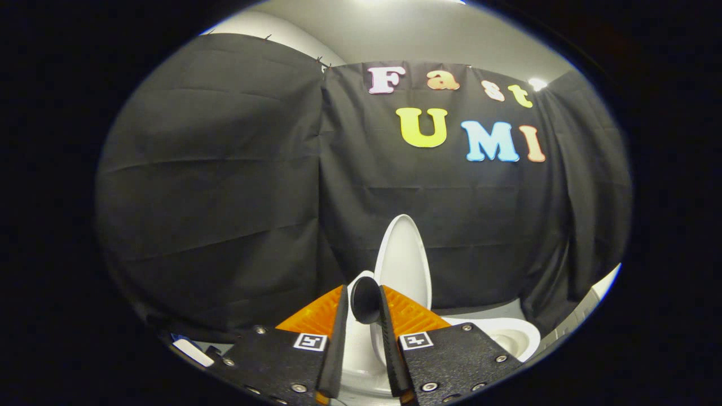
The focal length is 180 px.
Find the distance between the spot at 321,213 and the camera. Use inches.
About 43.9 inches
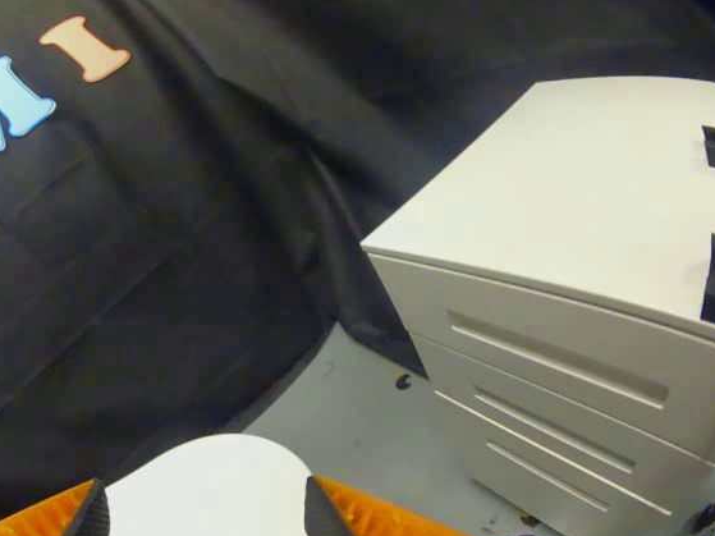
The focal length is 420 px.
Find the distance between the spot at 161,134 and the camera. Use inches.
About 40.5 inches
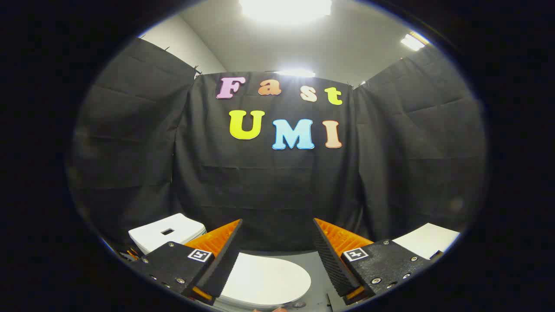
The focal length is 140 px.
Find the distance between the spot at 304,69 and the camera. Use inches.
About 98.8 inches
